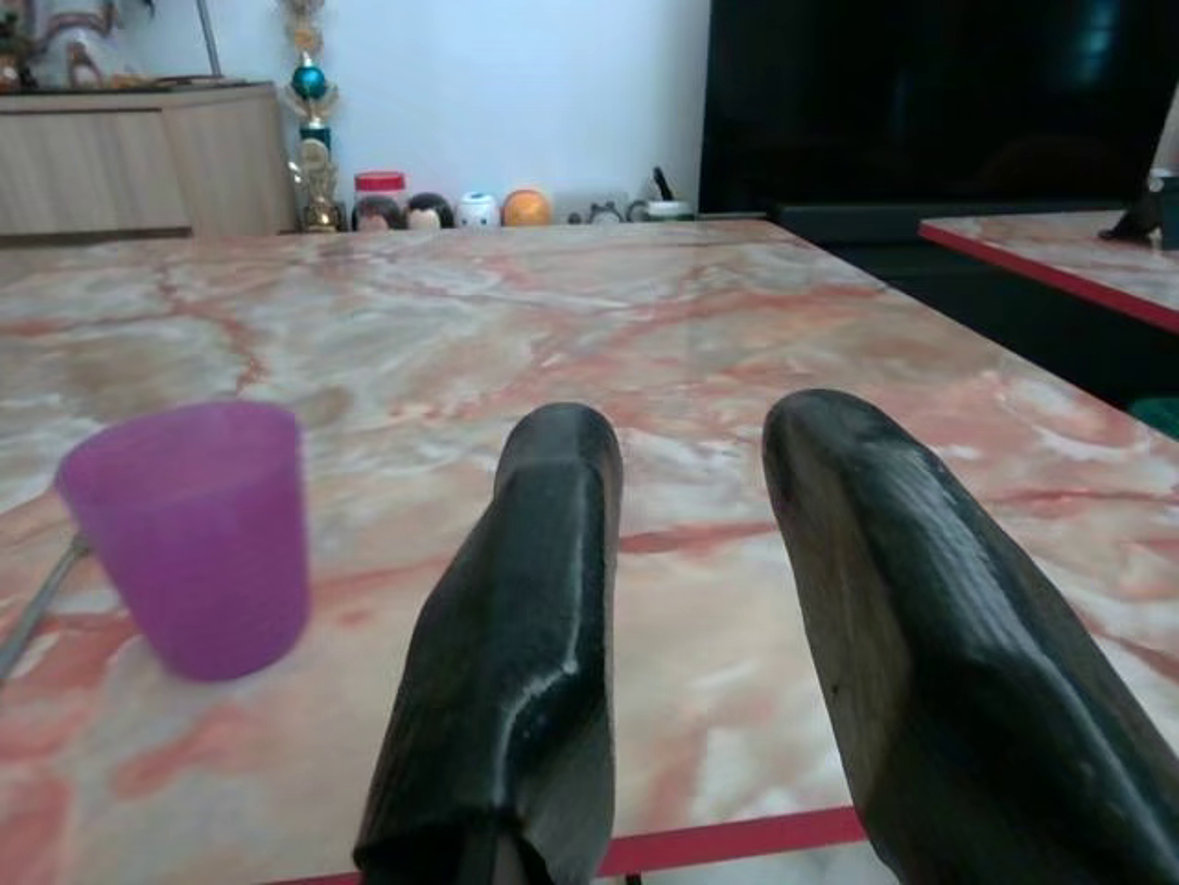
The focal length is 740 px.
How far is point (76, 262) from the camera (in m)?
0.820
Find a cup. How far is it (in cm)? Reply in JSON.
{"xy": [170, 530], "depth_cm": 22.7}
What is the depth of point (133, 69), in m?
1.267
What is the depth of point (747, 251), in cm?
86.6
